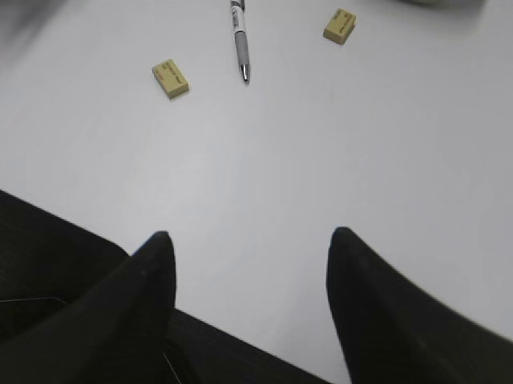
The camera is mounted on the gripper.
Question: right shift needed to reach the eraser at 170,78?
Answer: no

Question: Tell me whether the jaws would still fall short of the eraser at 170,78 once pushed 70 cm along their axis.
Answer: no

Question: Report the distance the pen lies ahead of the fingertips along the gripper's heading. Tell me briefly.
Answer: 30.6 cm or so.

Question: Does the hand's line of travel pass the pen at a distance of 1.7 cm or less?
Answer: no

